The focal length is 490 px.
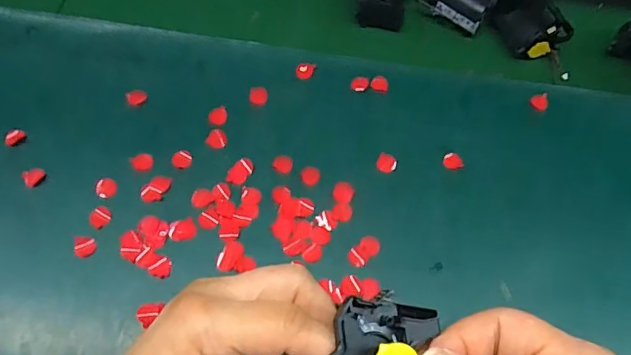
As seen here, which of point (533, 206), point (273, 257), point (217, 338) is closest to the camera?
point (217, 338)

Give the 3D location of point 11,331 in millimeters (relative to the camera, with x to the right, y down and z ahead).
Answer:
(-219, 111, 351)

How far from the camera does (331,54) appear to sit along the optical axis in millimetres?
477

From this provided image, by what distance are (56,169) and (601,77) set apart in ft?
1.766

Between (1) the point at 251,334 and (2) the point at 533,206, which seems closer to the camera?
(1) the point at 251,334

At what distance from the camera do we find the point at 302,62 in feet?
1.533

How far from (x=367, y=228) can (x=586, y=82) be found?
0.305 m

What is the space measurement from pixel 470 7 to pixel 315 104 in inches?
8.34

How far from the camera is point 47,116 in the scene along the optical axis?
1.417 ft

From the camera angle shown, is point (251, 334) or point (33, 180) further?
point (33, 180)

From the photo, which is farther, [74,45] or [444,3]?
[444,3]

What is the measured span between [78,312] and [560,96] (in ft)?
1.512

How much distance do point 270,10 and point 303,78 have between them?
0.110m

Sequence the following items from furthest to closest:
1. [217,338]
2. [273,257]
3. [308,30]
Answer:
[308,30] → [273,257] → [217,338]

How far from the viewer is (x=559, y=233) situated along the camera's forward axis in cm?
40.8

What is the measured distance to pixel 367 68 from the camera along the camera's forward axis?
47.1 cm

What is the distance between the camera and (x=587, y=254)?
1.308ft

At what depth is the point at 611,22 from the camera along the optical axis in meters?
0.528

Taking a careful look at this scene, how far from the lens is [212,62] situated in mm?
463

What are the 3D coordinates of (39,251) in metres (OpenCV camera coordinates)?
(-0.212, 0.057, 0.375)

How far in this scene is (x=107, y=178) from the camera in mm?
404

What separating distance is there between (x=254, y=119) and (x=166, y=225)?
0.401 ft

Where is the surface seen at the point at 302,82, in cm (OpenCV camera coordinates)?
(-1.3, -9.0, 46.1)
